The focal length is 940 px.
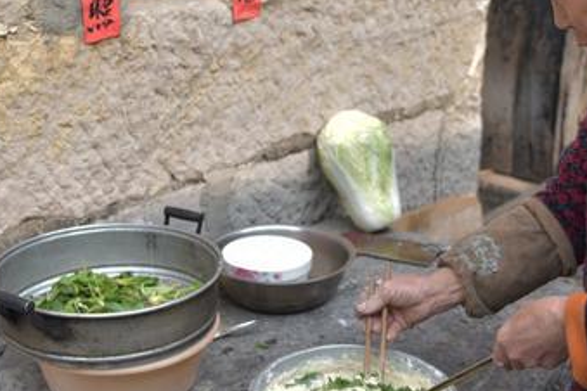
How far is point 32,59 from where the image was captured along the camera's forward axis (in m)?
2.20

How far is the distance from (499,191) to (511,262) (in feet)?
11.1

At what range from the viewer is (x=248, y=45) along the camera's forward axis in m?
2.70

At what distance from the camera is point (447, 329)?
8.08 ft

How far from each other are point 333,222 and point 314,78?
53 centimetres

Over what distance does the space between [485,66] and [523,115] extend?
385mm

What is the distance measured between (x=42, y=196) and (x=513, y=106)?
408cm

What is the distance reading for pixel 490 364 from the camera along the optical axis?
189 centimetres

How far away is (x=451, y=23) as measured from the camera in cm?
343

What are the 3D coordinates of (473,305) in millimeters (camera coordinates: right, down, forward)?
(417, 254, 2144)

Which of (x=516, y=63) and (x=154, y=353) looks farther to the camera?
(x=516, y=63)

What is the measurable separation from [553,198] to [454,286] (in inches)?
12.2

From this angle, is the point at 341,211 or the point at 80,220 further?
the point at 341,211

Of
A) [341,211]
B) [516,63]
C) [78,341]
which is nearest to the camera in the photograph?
[78,341]

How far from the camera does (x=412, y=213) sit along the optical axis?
3.50 m

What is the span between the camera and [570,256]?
6.98ft

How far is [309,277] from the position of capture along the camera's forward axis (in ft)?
8.41

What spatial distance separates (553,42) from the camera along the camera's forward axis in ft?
18.0

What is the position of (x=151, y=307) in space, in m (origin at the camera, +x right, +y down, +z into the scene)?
(-0.28, 0.22, 1.88)

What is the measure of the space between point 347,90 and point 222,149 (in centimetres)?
57

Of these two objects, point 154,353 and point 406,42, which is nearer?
point 154,353

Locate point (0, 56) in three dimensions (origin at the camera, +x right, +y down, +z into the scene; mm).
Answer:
(-639, -304, 2135)

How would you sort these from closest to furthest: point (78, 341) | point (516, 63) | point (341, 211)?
point (78, 341) → point (341, 211) → point (516, 63)
